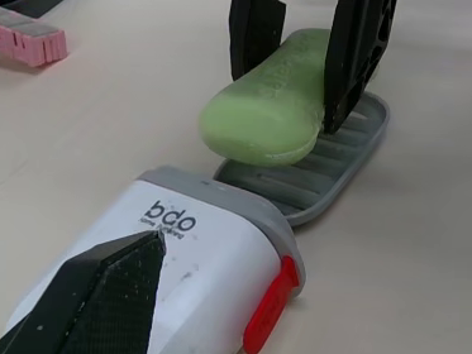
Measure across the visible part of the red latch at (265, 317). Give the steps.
True span ≈ 3.1 cm
Endpoints: (247, 353), (294, 264)
Span in pixels = √((294 − 247)² + (353 − 264)²) = 101 px
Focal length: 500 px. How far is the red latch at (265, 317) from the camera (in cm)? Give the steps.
Depth = focal length × true span ÷ span in pixels = 500 × 3.1 ÷ 101 = 15.3 cm
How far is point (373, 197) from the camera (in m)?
0.207
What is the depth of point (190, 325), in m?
0.135
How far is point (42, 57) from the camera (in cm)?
35.2
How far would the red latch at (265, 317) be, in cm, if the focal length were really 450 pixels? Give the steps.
Depth = focal length × true span ÷ span in pixels = 450 × 3.1 ÷ 101 = 13.8 cm
